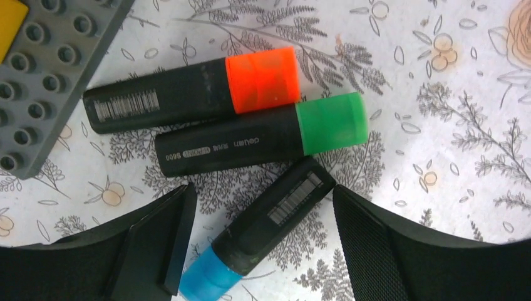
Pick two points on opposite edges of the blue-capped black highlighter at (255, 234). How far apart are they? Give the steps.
Actual span ~ 2.5 cm
Edge pixels: (238, 216), (271, 250)
Apparent span = sqrt((271 - 238)**2 + (250 - 216)**2) = 47 px
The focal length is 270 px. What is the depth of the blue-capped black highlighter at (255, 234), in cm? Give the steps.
Distance = focal length * actual span / apparent span = 270 * 2.5 / 47 = 14.4 cm
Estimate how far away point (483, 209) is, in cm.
15.5
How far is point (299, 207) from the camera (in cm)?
14.0
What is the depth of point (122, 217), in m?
0.096
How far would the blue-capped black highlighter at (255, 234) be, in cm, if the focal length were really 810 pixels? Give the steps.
Distance = focal length * actual span / apparent span = 810 * 2.5 / 47 = 43.1 cm
